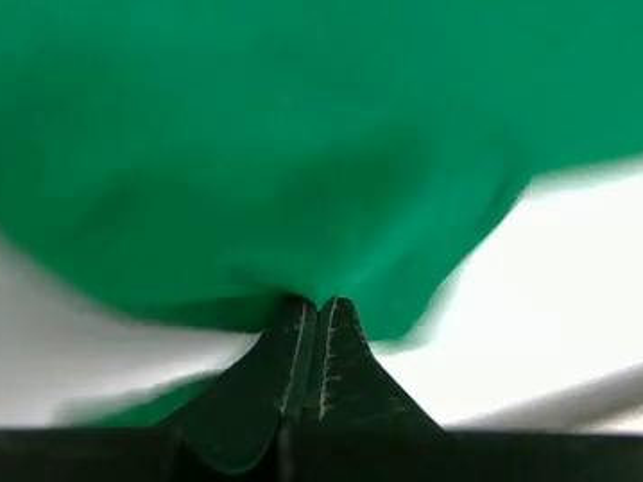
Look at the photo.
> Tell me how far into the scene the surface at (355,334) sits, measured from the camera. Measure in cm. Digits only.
11.9
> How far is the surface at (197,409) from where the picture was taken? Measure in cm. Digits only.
8.8
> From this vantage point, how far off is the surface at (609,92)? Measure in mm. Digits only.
270
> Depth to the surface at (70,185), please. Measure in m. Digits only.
0.178
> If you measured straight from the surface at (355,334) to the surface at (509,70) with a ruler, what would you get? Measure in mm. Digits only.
154
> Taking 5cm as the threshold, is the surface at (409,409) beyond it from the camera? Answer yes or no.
Yes
